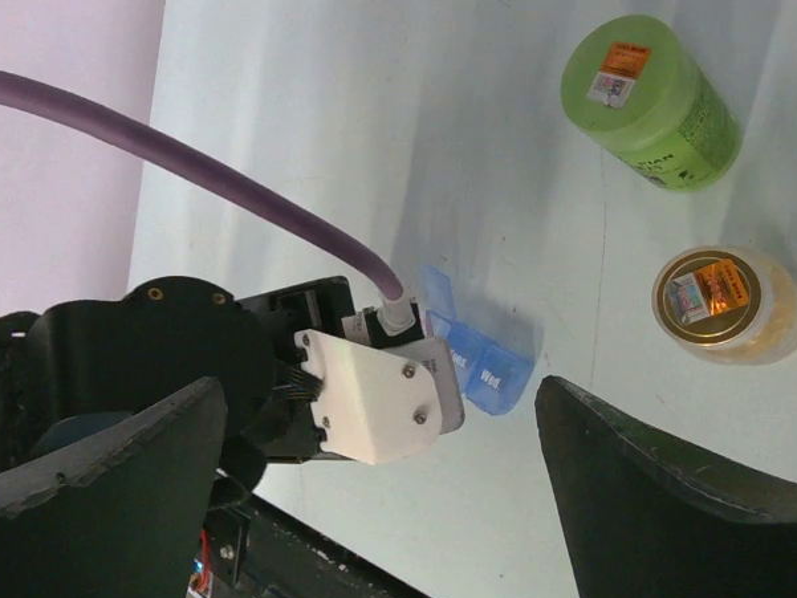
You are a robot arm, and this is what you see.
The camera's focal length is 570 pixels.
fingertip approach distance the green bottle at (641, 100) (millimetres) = 130
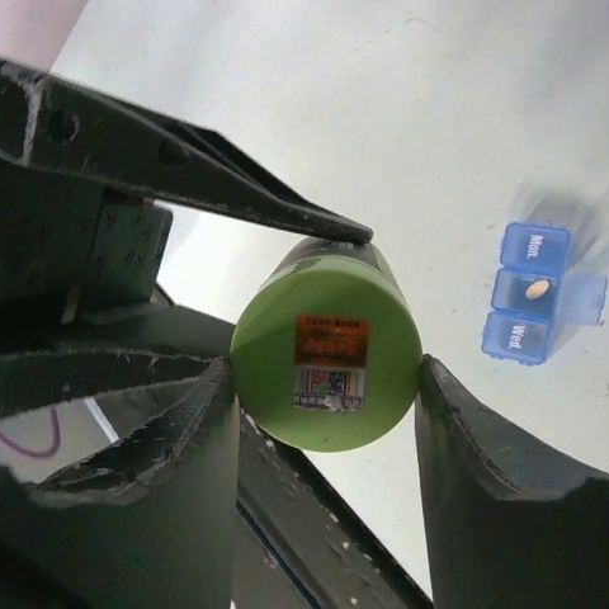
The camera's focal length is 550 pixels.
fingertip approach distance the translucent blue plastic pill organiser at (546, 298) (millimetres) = 134
